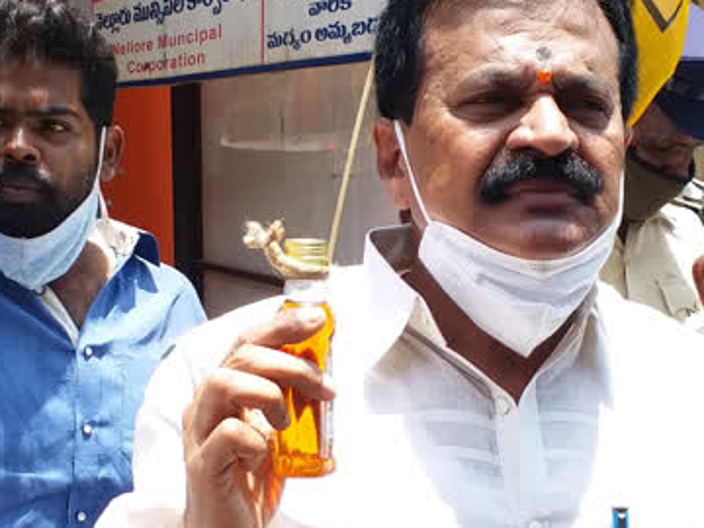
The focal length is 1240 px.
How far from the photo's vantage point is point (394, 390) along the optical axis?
1.57 meters

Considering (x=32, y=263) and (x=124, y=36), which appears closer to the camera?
(x=32, y=263)

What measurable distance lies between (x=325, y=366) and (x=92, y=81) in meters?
1.89

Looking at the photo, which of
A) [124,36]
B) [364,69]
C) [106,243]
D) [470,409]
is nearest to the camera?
[470,409]

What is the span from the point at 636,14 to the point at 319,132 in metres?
1.72

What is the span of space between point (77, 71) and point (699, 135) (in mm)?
1894

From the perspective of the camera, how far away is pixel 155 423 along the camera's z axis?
1545 mm

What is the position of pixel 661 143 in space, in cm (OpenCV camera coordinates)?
(95, -37, 383)

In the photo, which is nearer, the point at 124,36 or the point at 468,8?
the point at 468,8

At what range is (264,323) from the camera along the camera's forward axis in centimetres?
135

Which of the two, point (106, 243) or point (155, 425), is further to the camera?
point (106, 243)

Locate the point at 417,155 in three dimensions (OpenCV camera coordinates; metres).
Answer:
(0.09, -0.15, 1.70)

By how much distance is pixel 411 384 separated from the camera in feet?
5.18

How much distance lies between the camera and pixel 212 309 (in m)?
5.73

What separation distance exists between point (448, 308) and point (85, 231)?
4.95 ft

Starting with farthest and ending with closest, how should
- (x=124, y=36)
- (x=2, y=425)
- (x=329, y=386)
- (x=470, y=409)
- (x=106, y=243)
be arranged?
(x=124, y=36)
(x=106, y=243)
(x=2, y=425)
(x=470, y=409)
(x=329, y=386)

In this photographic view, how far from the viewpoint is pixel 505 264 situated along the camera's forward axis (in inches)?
62.0

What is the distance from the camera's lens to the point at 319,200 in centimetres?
444

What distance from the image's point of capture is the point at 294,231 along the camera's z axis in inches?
182

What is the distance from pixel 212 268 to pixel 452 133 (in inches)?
160

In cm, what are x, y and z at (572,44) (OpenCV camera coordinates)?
(29, -29, 166)

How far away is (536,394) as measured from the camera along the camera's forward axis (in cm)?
159

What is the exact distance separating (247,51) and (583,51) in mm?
2634
